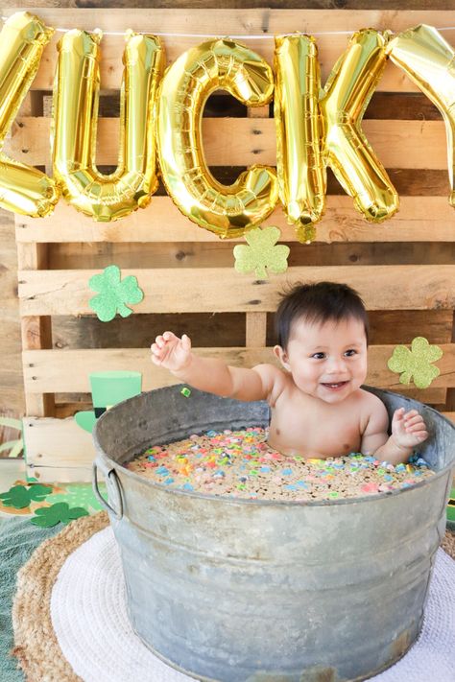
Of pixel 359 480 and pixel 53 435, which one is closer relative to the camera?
pixel 359 480

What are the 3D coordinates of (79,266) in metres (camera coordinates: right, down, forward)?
(-0.41, -0.20, 1.83)

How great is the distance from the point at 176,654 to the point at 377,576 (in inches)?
14.3

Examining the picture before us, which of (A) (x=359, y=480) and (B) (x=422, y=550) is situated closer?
(B) (x=422, y=550)

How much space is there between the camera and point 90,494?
67.9 inches

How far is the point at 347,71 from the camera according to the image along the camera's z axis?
4.82ft

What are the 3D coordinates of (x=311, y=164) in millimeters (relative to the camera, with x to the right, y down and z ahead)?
(182, -383, 1451)

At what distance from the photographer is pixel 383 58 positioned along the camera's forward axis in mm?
1490

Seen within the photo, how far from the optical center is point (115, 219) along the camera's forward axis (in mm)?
1510

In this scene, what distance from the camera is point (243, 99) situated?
4.91ft

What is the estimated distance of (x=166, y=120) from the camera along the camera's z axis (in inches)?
56.2

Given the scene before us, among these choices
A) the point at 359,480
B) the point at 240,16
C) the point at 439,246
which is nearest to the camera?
the point at 359,480

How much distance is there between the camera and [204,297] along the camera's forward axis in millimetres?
1704

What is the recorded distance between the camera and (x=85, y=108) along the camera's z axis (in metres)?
1.47

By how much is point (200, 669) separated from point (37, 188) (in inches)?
39.9

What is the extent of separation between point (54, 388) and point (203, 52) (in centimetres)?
90

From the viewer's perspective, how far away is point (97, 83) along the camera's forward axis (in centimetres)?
152

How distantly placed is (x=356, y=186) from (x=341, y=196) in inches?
8.4

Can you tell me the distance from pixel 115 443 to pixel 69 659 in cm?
40

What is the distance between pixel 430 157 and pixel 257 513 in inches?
43.2

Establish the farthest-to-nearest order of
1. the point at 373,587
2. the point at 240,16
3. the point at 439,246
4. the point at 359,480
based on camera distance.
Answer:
1. the point at 439,246
2. the point at 240,16
3. the point at 359,480
4. the point at 373,587

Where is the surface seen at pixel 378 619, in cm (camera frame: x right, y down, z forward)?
(24, 43, 105)
